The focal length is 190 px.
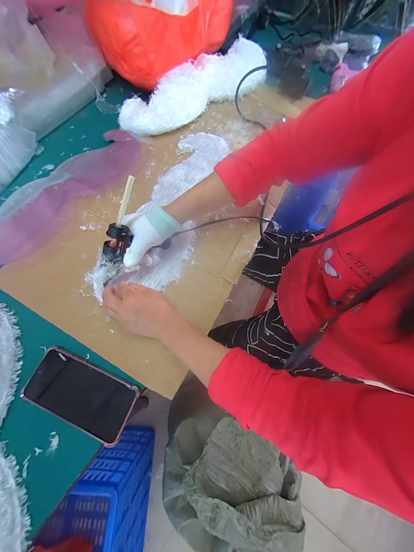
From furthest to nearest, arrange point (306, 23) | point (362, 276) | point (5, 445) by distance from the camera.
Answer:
point (306, 23) → point (5, 445) → point (362, 276)

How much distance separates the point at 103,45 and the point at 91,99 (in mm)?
123

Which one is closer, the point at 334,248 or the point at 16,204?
the point at 334,248

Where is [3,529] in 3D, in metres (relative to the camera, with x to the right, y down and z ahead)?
(-0.248, 0.310, 0.230)

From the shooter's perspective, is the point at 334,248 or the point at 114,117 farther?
the point at 114,117

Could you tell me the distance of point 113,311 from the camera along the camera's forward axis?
0.28m

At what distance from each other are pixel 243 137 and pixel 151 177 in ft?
0.82

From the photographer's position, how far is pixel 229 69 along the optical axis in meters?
0.52

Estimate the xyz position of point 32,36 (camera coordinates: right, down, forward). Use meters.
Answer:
(-0.393, -0.541, 0.424)

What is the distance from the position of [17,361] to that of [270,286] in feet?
1.85

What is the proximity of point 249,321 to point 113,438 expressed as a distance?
1.385 ft

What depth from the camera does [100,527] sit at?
0.85m

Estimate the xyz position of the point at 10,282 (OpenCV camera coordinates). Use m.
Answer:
(-0.368, 0.013, 0.352)

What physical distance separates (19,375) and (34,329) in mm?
73

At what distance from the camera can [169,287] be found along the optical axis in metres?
0.34

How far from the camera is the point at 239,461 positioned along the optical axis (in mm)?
609

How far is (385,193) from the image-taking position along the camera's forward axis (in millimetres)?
179

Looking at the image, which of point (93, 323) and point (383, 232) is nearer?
point (383, 232)

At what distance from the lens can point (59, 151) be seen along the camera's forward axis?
1.567 feet

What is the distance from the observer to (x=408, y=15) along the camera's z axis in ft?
2.10

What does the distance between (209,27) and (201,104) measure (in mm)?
182

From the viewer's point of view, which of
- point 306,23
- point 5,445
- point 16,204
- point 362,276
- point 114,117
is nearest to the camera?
point 362,276

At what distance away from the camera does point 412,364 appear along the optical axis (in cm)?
14.7
